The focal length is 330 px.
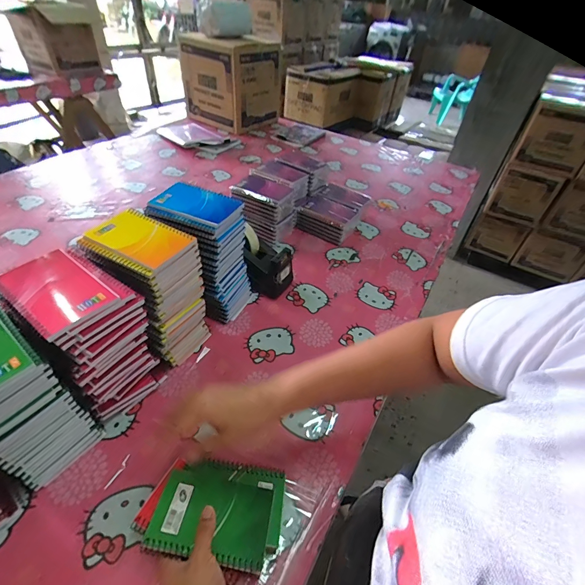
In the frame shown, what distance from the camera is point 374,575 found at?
0.266 metres

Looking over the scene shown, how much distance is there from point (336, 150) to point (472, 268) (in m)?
1.398

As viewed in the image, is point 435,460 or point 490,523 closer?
point 490,523

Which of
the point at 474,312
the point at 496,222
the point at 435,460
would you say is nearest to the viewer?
the point at 435,460

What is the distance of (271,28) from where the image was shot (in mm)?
2166

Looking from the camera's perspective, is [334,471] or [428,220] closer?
[334,471]

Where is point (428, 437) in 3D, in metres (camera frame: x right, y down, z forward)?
(0.523, 0.560, 1.261)

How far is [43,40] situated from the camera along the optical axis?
1641mm

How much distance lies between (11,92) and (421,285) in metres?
2.115

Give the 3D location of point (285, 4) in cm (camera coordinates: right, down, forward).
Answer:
(-4.2, -180.7, 204.7)

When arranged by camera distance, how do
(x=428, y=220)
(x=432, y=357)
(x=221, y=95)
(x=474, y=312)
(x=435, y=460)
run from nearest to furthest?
(x=435, y=460) < (x=474, y=312) < (x=432, y=357) < (x=428, y=220) < (x=221, y=95)

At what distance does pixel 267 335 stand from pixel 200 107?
120.8 cm

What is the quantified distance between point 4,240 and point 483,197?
2378mm

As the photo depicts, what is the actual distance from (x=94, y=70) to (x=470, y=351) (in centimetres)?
251.5

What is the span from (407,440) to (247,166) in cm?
121.1

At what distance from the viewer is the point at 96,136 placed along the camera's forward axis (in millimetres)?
2108

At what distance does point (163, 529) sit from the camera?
1.184ft

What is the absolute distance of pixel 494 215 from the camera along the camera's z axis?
77.94 inches

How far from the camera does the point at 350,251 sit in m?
0.820

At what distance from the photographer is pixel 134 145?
1.209 m

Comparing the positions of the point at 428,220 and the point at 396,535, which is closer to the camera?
the point at 396,535

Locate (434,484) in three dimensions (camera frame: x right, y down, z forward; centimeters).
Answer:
(10.0, 13.6, 23.1)

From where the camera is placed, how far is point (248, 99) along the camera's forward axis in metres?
1.313
